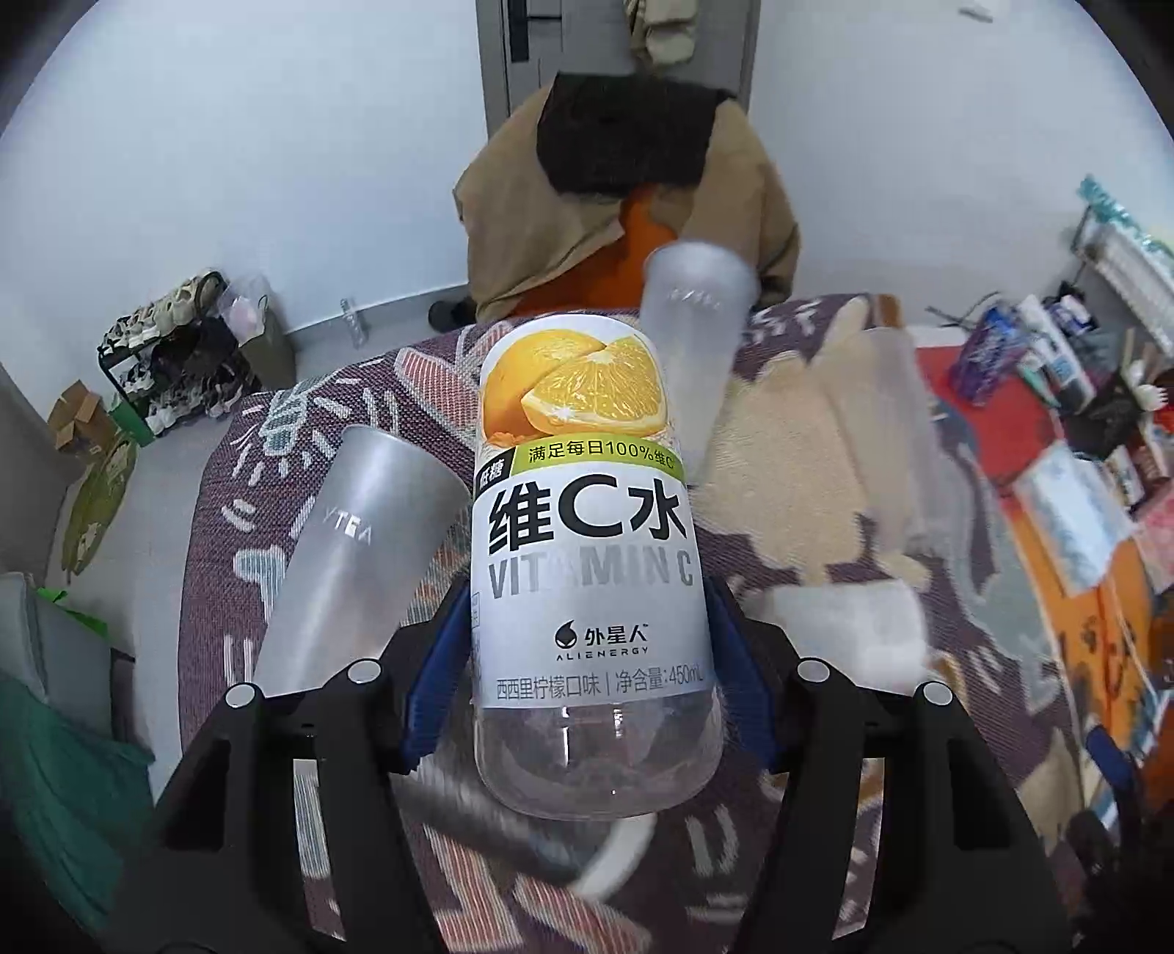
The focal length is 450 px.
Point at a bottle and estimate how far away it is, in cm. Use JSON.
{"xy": [593, 660], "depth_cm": 8.3}
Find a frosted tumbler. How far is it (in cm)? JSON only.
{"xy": [389, 501], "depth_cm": 21.3}
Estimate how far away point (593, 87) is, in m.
0.561
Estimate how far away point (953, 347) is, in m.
0.410
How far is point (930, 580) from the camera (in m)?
0.251
